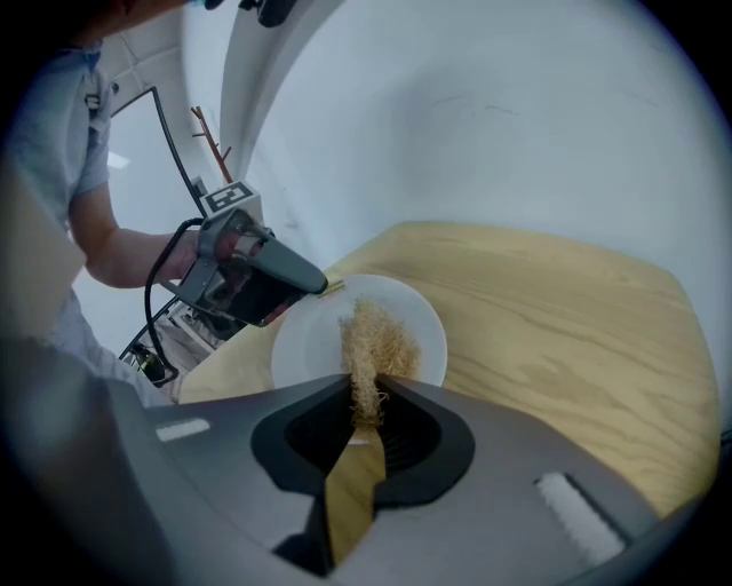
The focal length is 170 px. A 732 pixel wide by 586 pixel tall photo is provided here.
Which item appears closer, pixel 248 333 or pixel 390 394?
pixel 390 394

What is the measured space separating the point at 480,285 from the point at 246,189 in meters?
0.303

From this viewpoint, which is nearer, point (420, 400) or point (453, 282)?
point (420, 400)

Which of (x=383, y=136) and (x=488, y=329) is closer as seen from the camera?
(x=488, y=329)

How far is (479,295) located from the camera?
17.3 cm

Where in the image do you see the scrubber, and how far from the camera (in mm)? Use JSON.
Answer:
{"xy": [373, 347], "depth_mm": 116}

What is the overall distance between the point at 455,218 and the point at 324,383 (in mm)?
380

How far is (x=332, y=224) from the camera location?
69.5cm

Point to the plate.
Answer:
[310,345]

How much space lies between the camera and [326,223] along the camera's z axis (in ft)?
2.363

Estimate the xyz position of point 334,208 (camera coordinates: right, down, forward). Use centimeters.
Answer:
(-12.2, -30.5, 61.0)

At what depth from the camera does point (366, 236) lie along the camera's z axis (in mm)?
583

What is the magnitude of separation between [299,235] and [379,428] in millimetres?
1147

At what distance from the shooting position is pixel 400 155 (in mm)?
317

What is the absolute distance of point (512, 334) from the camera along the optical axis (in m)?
0.126

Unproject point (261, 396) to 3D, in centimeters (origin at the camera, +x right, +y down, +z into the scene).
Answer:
(-4.7, 4.8, 6.3)

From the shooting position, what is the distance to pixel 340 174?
0.476 meters

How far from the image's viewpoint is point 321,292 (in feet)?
0.575

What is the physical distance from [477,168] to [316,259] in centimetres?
100.8
